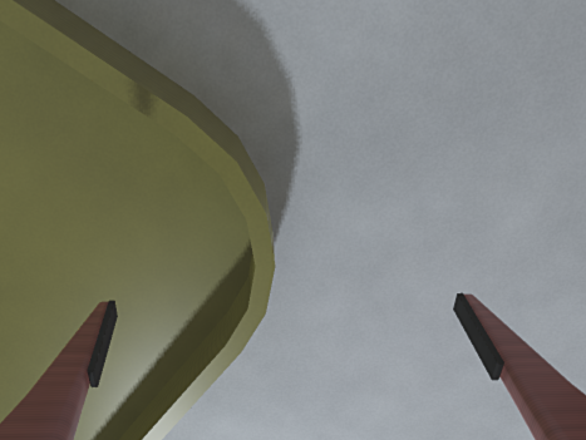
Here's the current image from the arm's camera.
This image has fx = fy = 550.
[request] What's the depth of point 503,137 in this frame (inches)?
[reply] 6.2 inches
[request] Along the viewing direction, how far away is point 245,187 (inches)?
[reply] 5.4 inches
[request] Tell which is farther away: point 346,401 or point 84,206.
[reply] point 346,401
